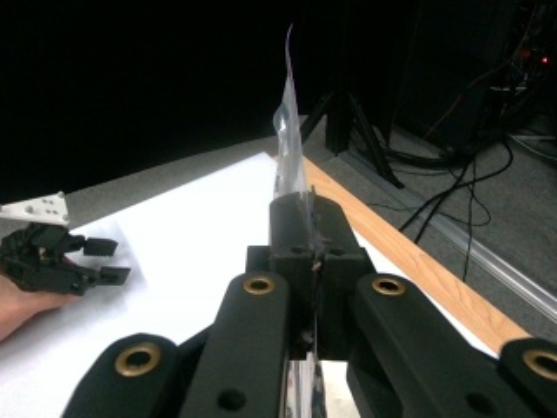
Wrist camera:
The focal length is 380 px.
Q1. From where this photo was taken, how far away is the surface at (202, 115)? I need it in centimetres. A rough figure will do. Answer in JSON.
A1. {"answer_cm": 146}

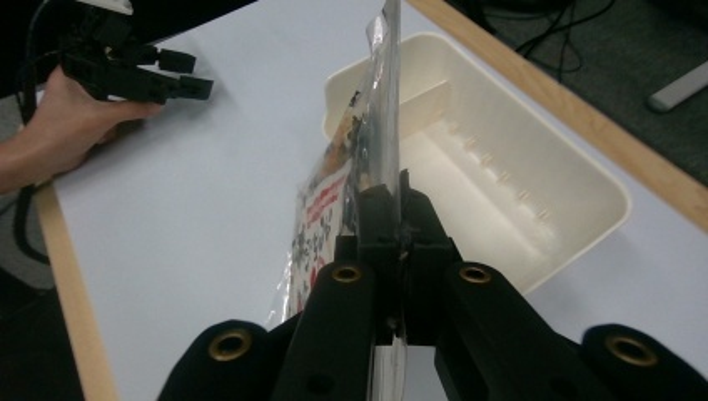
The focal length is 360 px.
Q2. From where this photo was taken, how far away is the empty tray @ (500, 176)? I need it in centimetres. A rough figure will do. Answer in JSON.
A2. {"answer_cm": 36}

